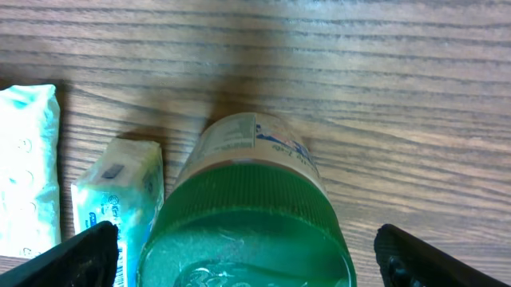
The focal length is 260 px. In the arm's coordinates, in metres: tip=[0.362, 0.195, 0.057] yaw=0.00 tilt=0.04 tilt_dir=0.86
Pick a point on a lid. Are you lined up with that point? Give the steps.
Lid: pixel (248, 231)
Spot straight below the gripper: (251, 159)
Gap right in the image ~ -0.001 m
Gap up in the image ~ 0.021 m (as if seen from straight overhead; perspective puts the point's pixel below the landing spot)
Image right, in the arm's axes = (cos(yaw), sin(yaw)) = (cos(0.00), sin(0.00)) = (1.000, 0.000)
Image up, in the arm's axes = (-sin(yaw), cos(yaw)) = (0.000, 1.000)
Move = gap right * image right + gap up * image up = -0.001 * (1.000, 0.000) + 0.021 * (0.000, 1.000) = (-0.001, 0.021) m
New position = tip + move = (0.362, 0.195) + (-0.001, 0.021) = (0.361, 0.216) m
Length of the move = sqrt((-0.001)**2 + 0.021**2) = 0.021 m
Lined up (within 0.02 m)? 0.021 >= 0.02, so no
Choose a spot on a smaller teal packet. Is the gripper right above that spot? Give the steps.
Smaller teal packet: pixel (120, 195)
Spot straight below the gripper: (251, 159)
Gap right in the image ~ -0.054 m
Gap up in the image ~ 0.008 m (as if seen from straight overhead; perspective puts the point's pixel below the landing spot)
Image right, in the arm's axes = (cos(yaw), sin(yaw)) = (cos(0.00), sin(0.00)) = (1.000, 0.000)
Image up, in the arm's axes = (-sin(yaw), cos(yaw)) = (0.000, 1.000)
Move = gap right * image right + gap up * image up = -0.054 * (1.000, 0.000) + 0.008 * (0.000, 1.000) = (-0.054, 0.008) m
New position = tip + move = (0.362, 0.195) + (-0.054, 0.008) = (0.308, 0.203) m
Length of the move = sqrt((-0.054)**2 + 0.008**2) = 0.055 m
Lined up (within 0.02 m)? 0.055 >= 0.02, so no
